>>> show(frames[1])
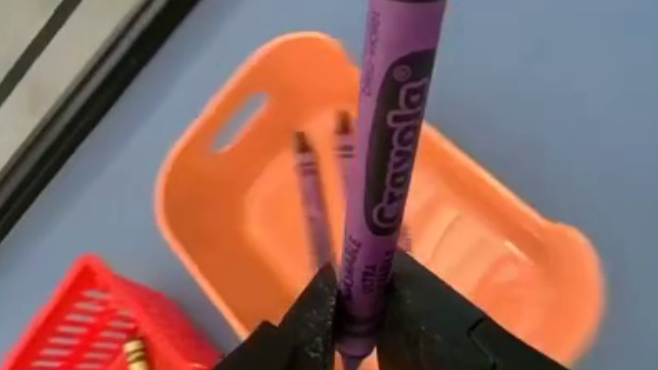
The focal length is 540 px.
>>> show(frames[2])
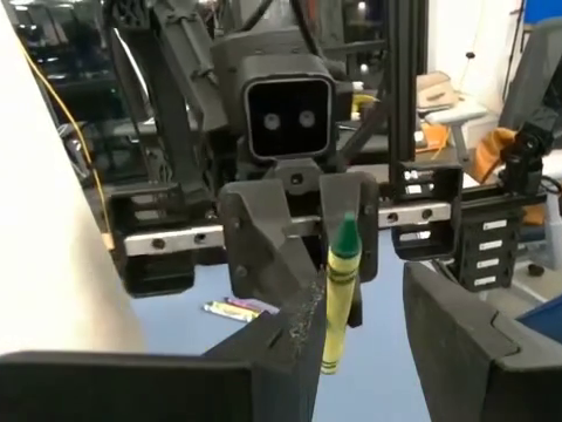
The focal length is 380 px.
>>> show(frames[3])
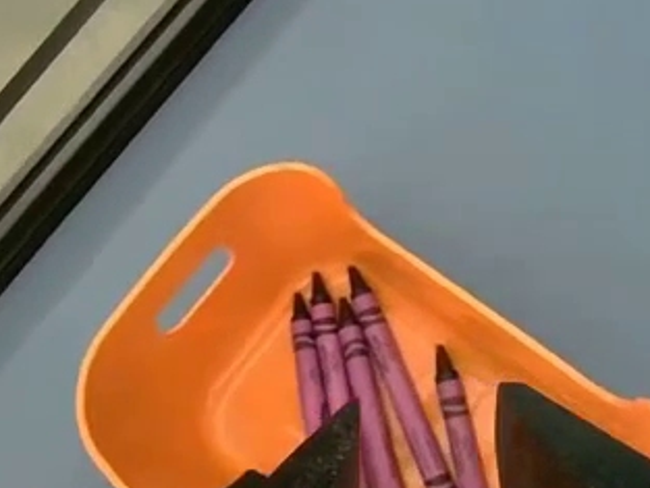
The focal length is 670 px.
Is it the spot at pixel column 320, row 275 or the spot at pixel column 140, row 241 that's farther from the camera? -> spot at pixel column 140, row 241
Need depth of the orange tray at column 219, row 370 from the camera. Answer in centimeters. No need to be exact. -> 24
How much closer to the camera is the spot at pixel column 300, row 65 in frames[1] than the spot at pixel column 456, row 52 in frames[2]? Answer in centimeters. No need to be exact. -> 246
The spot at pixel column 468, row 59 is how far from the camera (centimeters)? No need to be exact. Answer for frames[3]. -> 27
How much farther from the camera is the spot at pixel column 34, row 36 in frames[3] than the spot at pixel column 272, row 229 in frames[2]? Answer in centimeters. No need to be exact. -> 150
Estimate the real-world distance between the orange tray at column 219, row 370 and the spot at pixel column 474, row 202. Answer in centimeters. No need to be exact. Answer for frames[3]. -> 11
